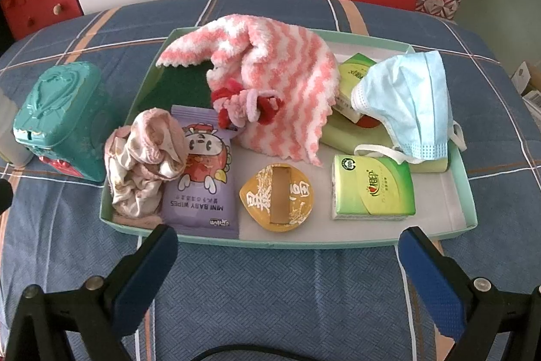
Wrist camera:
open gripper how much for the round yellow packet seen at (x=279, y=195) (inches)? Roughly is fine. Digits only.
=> 2
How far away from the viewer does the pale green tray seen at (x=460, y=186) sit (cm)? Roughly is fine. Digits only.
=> 20
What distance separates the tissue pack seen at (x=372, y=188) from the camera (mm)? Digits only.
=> 188
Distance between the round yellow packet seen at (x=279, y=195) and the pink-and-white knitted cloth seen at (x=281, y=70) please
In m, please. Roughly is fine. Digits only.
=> 0.10
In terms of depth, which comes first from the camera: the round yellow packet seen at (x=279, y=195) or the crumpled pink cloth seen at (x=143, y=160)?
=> crumpled pink cloth
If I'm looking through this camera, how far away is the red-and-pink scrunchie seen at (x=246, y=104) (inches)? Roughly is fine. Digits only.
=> 7
